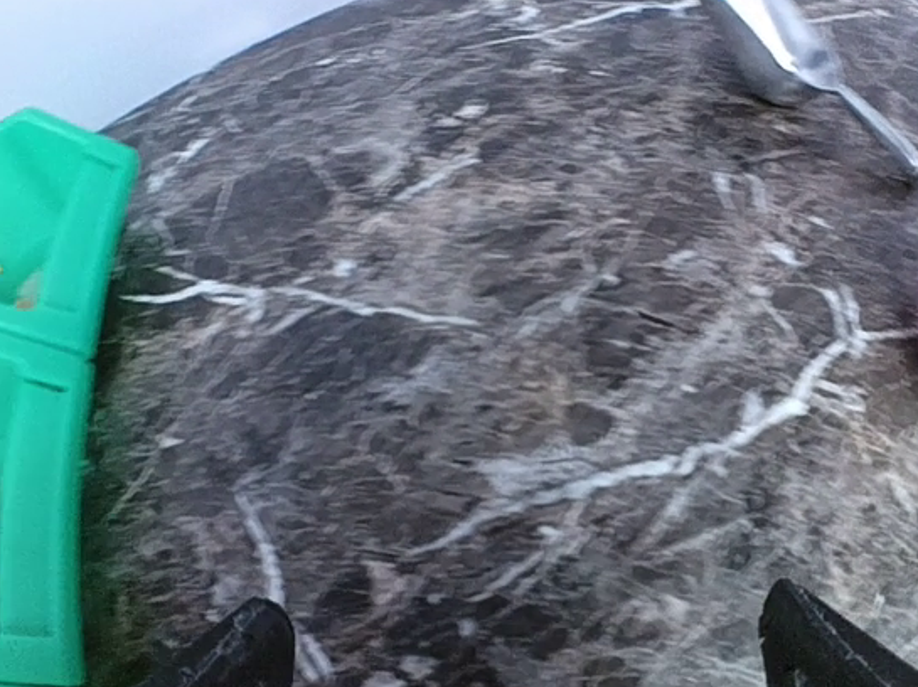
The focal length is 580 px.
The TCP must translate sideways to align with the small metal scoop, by 130 millimeters to the right.
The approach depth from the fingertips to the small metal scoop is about 214 millimeters.
